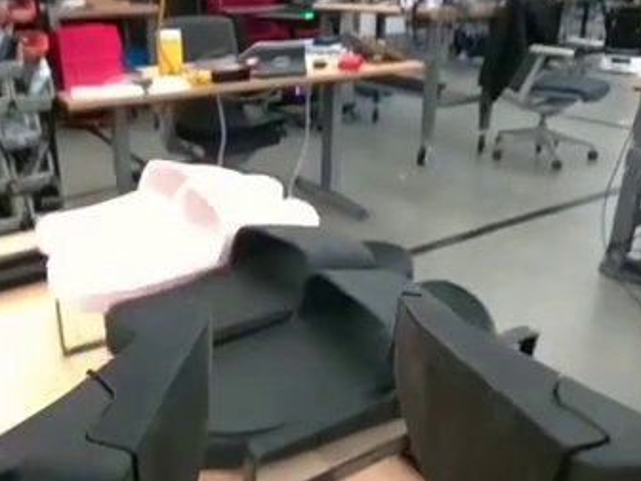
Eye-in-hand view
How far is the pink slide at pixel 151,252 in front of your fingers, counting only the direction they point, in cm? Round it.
Approx. 36 cm
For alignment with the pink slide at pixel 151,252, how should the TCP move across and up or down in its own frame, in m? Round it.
0.08 m left / 0.15 m down
